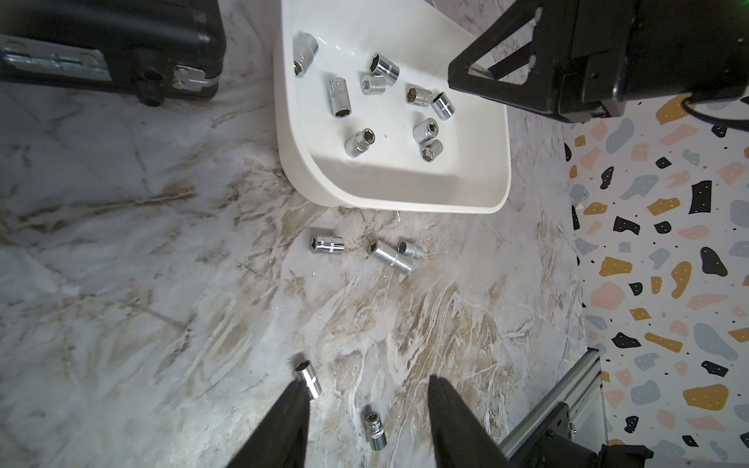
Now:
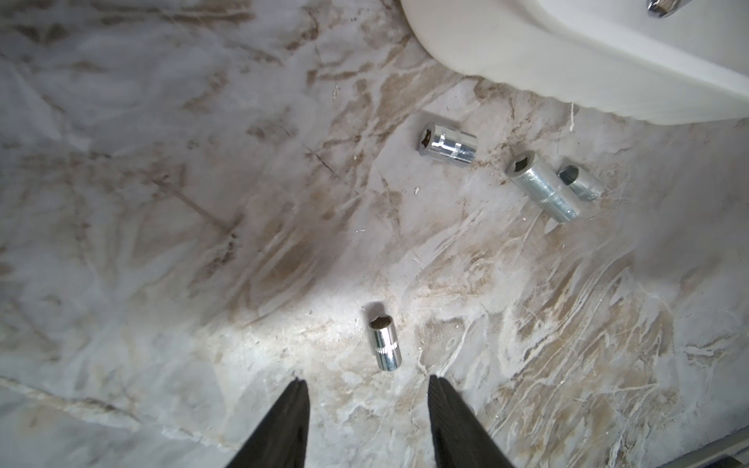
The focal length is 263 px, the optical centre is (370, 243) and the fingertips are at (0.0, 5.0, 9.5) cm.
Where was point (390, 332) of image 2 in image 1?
[310, 372]
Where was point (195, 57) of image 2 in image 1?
[158, 222]
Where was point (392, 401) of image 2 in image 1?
[320, 426]
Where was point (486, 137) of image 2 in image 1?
[350, 234]
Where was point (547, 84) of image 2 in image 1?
[375, 203]
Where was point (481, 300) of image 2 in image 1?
[369, 334]
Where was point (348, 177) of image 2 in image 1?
[267, 274]
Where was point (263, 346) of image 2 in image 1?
[216, 408]
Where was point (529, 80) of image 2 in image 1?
[365, 203]
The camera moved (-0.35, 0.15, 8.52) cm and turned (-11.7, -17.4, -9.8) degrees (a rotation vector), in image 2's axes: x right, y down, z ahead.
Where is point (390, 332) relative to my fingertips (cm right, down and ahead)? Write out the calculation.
Match in image 1: (310, 372)
Lens distortion: small, but non-square pixels can throw off triangulation
Estimated depth ≈ 13.5 cm
Right of the camera ≈ 1.0 cm
Down from the camera ≈ 4.3 cm
Offset = (right, down, depth) − fingertips = (1.0, 4.3, 13.5) − (0.0, 5.0, 9.5) = (1.0, -0.7, 4.0) cm
Between the fingers? no
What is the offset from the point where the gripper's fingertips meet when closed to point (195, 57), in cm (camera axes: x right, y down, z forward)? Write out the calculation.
Match in image 1: (158, 222)
Lens distortion: small, but non-square pixels can throw off triangulation
Estimated depth ≈ 10.1 cm
Right of the camera ≈ -6.7 cm
Down from the camera ≈ -6.7 cm
Offset = (right, down, depth) − fingertips = (-6.7, -6.7, 10.1) − (0.0, 5.0, 9.5) = (-6.7, -11.7, 0.6) cm
Between the fingers? no
